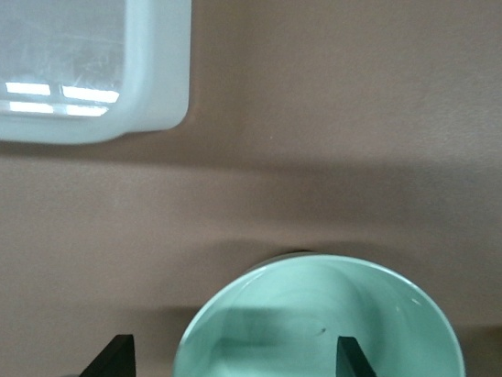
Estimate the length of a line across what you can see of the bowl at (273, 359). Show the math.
True size: about 11.4 cm
Edge pixels: (178, 347), (460, 347)
Size in the image = 460 - 178 = 282 px
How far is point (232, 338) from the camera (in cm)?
17.6
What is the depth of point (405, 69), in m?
0.155
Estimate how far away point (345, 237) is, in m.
0.168
